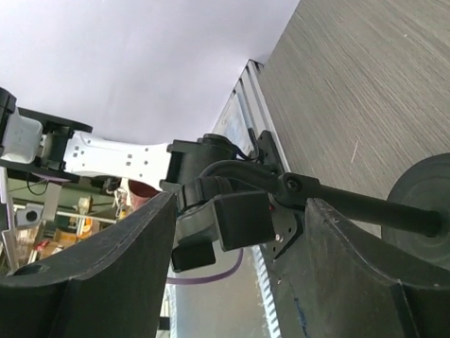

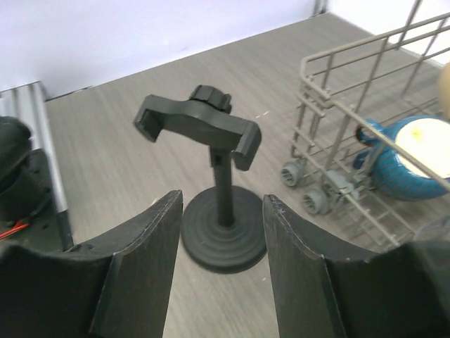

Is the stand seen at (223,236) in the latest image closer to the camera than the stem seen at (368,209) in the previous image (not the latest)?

no

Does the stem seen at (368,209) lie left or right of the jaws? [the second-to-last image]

right

